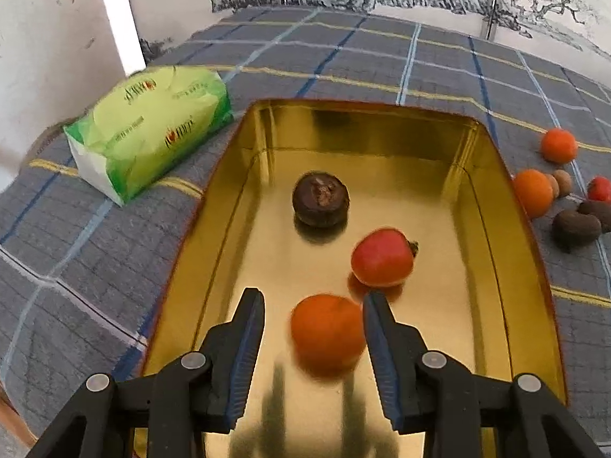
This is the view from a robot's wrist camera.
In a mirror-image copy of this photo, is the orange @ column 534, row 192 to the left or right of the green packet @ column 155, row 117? Left.
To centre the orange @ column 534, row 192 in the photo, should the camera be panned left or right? Right.
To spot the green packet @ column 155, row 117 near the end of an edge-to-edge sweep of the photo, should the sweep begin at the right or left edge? Right.
